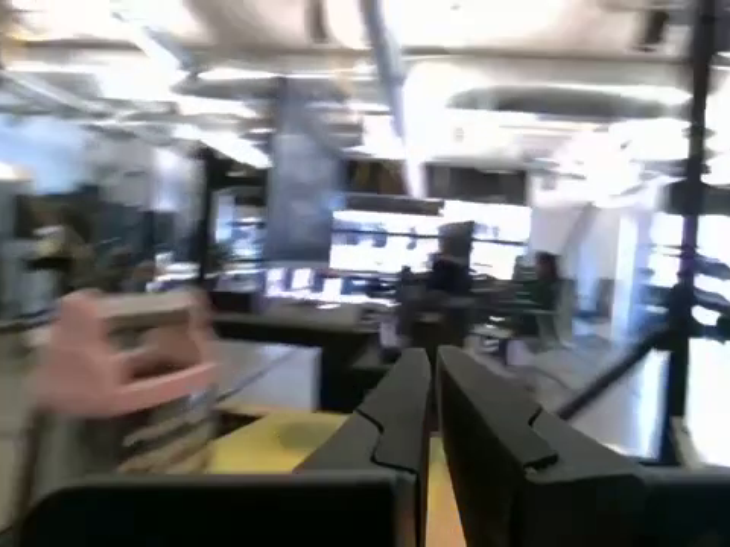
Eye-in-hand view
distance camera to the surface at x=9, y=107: 3.76 meters
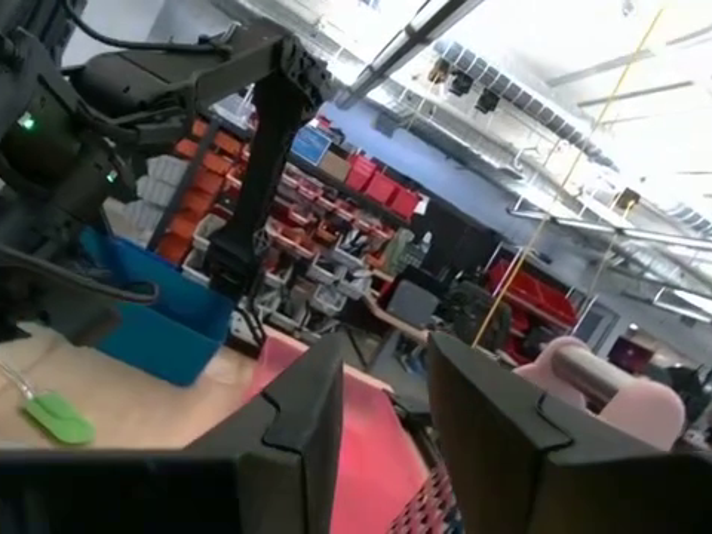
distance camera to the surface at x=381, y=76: 3.91 meters
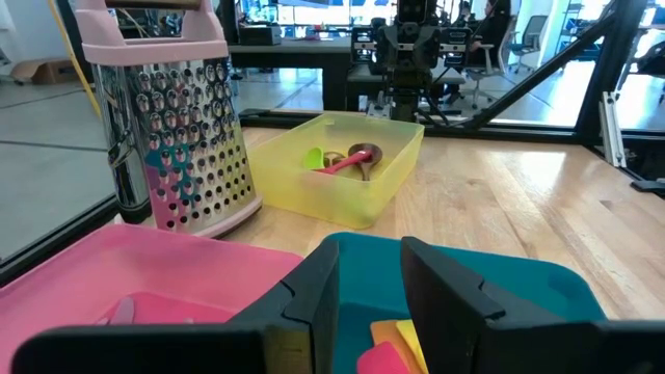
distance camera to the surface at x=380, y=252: 0.27 meters
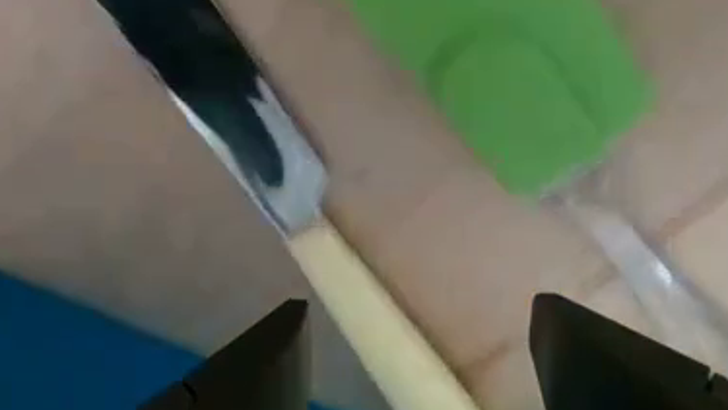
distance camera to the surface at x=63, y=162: 0.13 meters
